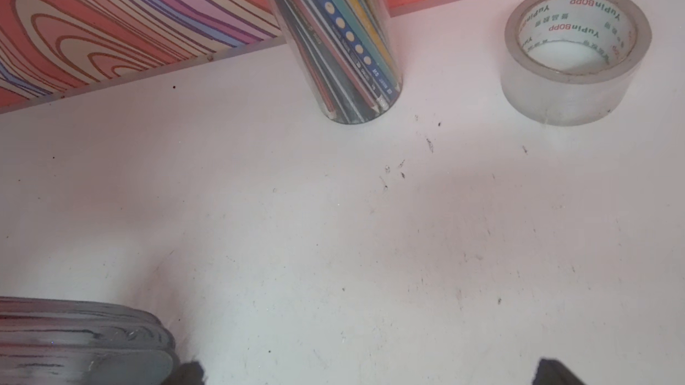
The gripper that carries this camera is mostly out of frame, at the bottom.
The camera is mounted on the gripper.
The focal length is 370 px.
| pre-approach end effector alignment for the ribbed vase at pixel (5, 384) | left: 17.8 centimeters, down: 7.8 centimeters |
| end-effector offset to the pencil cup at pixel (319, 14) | left: 3.8 centimeters, up: 6.4 centimeters, forward: 20.8 centimeters |
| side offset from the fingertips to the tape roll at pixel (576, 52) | right: 17.7 centimeters |
